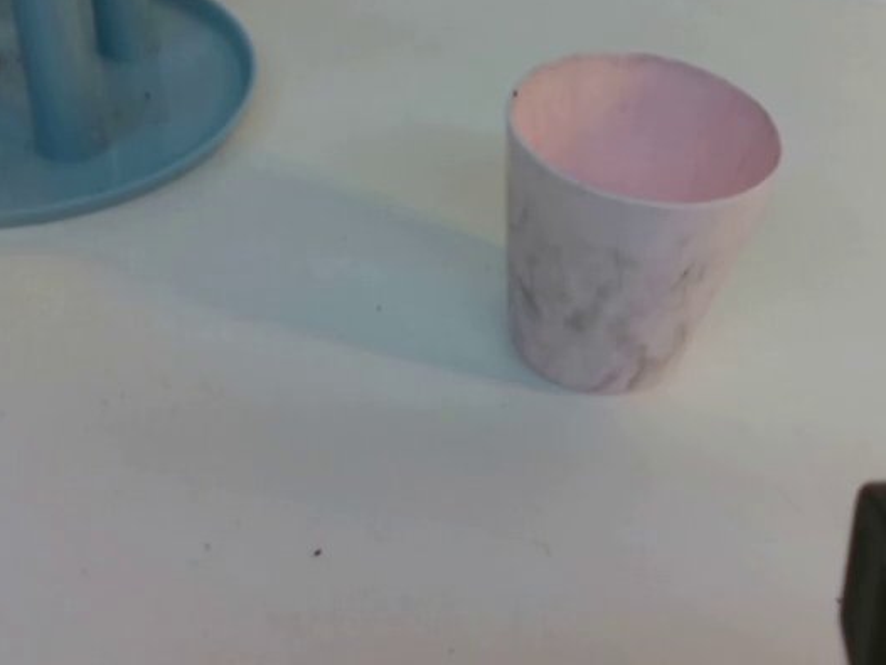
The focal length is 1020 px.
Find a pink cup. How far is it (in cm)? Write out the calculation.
Location: (644, 160)
Endpoints: (643, 54), (646, 384)
Span in pixels = sqrt((646 - 643)^2 + (384 - 54)^2) = 330 px
True span ≈ 9.9 cm
Depth = focal length * true span / span in pixels = 1020 * 9.9 / 330 = 30.6 cm
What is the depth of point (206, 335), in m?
0.312
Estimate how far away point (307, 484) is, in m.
0.275
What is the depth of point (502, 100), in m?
0.440
